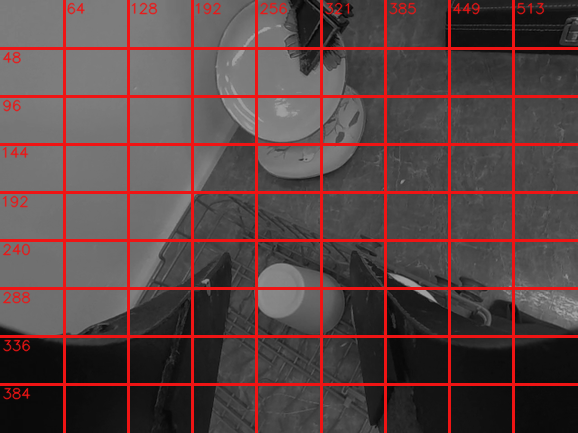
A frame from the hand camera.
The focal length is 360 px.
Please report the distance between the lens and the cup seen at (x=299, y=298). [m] Close to 0.377 meters.
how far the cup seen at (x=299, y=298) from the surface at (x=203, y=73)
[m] 0.469 meters or so.
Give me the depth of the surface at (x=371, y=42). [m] Looks like 0.661 meters.
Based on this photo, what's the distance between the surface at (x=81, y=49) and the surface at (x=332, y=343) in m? Best guess: 0.521 meters.
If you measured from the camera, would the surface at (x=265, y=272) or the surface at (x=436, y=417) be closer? The surface at (x=436, y=417), I think.
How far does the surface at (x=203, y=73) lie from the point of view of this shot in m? The camera is 0.639 meters from the surface at (x=203, y=73).
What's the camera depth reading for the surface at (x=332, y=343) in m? I'd say 0.483 meters.
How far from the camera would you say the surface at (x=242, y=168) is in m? That's 0.661 meters.
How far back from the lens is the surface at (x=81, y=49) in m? Looks like 0.467 meters.
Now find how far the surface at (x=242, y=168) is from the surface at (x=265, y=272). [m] Close to 0.309 meters.
